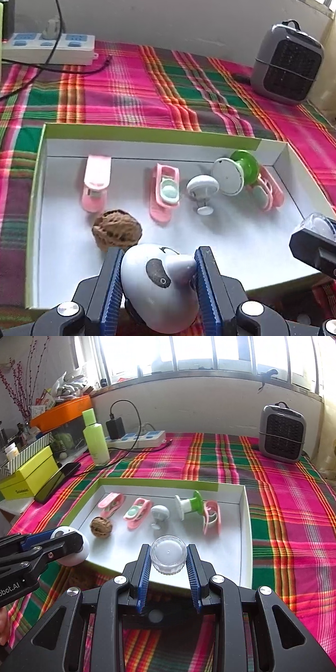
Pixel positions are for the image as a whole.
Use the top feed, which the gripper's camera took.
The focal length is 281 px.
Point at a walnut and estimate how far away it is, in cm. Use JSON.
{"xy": [117, 229], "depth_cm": 16.8}
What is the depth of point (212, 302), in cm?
8.2
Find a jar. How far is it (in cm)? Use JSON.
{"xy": [318, 227], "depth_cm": 15.5}
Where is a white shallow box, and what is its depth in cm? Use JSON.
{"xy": [291, 165], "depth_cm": 27.1}
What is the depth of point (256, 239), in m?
0.221
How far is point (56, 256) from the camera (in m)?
0.170
